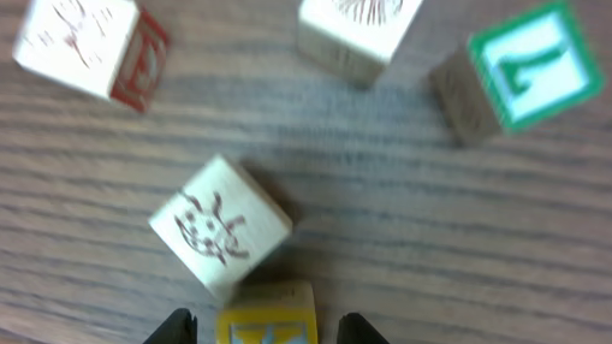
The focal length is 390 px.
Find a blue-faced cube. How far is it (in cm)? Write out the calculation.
Position in the image: (520, 73)
Edge pixels: (492, 28), (537, 122)
Span in the image = √((537 − 492)² + (122 − 28)²) = 104 px
Actual span ≈ 2.9 cm
Distance from the camera = focal length × actual span ÷ span in the image = 390 × 2.9 ÷ 104 = 10.9 cm
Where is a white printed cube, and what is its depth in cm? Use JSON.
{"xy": [93, 41], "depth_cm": 11.5}
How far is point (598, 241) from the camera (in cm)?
13.6
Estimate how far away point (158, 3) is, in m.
0.144
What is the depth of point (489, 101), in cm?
11.0
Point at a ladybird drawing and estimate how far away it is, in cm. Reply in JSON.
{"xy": [211, 238], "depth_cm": 11.3}
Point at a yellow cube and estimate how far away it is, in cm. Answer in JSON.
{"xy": [266, 322], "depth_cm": 11.0}
